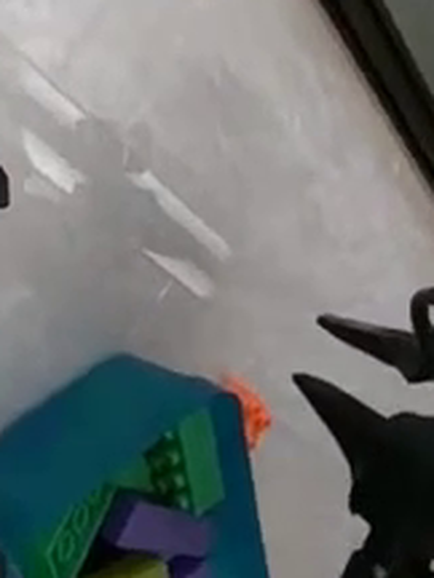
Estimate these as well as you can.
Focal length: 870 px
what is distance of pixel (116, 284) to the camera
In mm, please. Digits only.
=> 424
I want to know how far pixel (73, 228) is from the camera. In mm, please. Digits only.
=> 390
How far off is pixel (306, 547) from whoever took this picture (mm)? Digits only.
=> 662
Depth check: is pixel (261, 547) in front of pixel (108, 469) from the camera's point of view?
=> No
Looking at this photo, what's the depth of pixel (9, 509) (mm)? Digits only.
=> 362
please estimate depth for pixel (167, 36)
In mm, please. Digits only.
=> 394
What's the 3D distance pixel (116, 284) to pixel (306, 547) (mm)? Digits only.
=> 328
